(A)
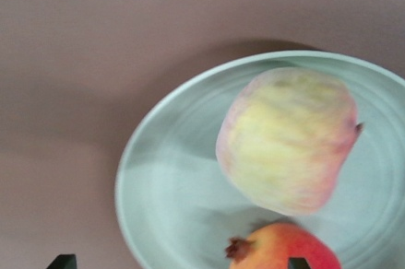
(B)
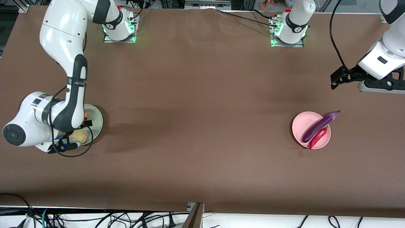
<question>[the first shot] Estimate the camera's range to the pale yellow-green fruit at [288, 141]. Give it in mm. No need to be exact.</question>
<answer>172</answer>
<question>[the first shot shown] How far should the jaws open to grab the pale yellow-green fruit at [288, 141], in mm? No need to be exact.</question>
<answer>65</answer>
